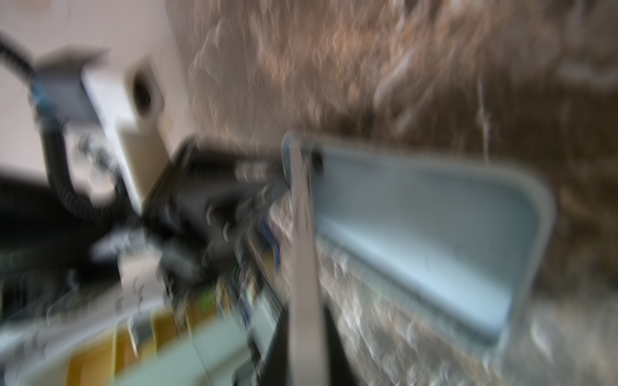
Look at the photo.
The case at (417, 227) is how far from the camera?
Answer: It's about 4.0in away.
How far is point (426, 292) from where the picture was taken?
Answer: About 4.2in.
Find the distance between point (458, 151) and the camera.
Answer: It's roughly 3.2in from the lens.
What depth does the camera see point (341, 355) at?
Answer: 2.5in from the camera.
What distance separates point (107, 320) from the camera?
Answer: Roughly 13.2in.
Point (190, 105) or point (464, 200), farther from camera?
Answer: Point (190, 105) is farther.
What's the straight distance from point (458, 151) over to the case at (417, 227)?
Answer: They're about 1.4in apart.
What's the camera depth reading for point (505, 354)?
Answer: The depth is 3.4in.
